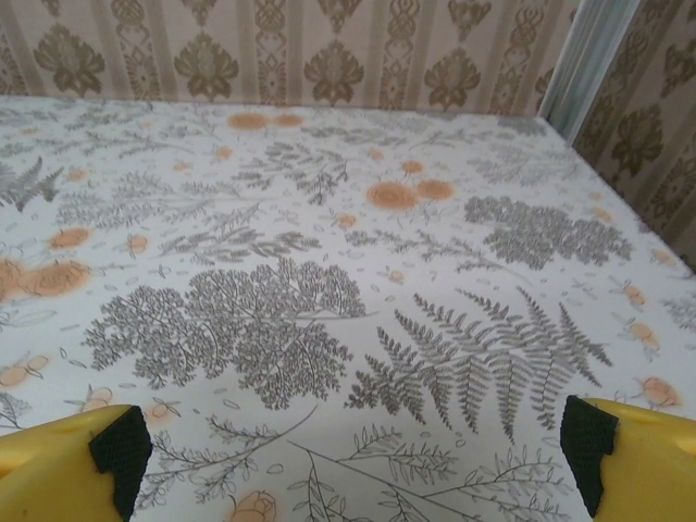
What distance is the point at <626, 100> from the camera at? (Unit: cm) 44.5 cm, roughly.
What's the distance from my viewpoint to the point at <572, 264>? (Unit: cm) Approximately 30.7 cm.
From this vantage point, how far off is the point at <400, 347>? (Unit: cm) Maybe 24.0 cm.
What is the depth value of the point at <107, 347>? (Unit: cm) It's roughly 22.3 cm from the lens.
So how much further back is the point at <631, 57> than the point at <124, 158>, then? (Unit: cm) About 7.7 cm further away.
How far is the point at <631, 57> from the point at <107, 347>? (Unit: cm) 53.9 cm
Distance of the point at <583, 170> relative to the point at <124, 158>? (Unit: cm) Best guess: 42.6 cm.
